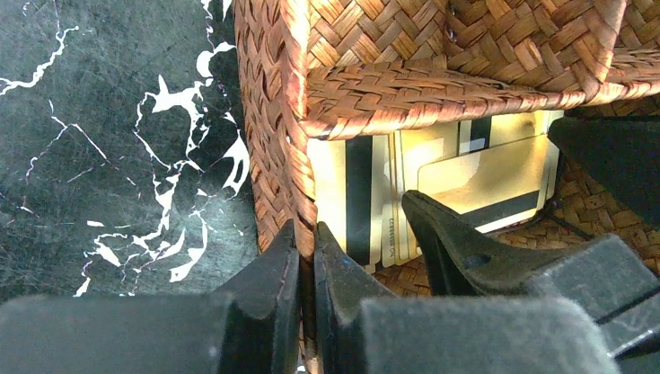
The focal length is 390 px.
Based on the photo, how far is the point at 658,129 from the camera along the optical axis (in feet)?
0.509

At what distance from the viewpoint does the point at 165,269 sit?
0.181 metres

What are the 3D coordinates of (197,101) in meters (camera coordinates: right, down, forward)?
(-0.054, -0.035, 0.155)

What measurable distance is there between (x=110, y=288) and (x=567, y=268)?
0.180 metres

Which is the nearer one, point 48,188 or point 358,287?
point 358,287

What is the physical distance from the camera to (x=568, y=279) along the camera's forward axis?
7.4 cm

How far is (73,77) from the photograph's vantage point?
0.136 m

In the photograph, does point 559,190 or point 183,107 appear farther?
point 559,190

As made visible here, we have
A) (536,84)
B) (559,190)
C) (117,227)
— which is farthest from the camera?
(559,190)

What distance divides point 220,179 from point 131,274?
62 mm

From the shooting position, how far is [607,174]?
184 mm

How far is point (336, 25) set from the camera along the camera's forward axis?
0.514 feet

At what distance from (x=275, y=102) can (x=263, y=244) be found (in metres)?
0.085

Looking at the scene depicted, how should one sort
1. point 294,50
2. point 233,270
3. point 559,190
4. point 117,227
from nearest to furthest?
point 294,50 → point 117,227 → point 233,270 → point 559,190

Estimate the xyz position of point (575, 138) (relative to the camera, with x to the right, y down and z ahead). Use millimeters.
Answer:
(118, -24, 191)

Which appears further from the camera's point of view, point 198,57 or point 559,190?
point 559,190

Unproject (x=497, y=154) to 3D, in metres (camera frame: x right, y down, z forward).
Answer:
(0.090, -0.018, 0.214)

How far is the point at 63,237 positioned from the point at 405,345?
174 mm

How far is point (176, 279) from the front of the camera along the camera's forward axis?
18.5 cm

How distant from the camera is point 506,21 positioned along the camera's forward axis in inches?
5.67

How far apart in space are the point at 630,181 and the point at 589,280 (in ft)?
0.435

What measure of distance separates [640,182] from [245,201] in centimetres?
17.4

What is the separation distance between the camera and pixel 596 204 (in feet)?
0.740
